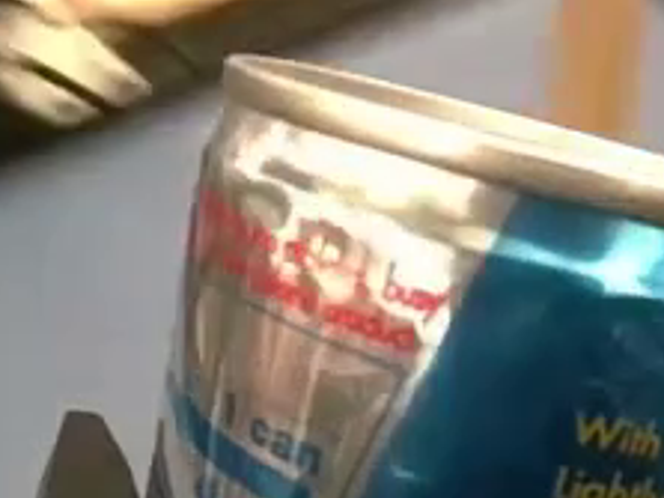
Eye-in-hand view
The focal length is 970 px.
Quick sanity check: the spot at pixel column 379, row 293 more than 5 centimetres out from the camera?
yes
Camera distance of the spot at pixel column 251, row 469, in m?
0.084 metres
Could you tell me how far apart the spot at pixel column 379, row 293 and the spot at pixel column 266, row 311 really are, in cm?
1.1 centimetres
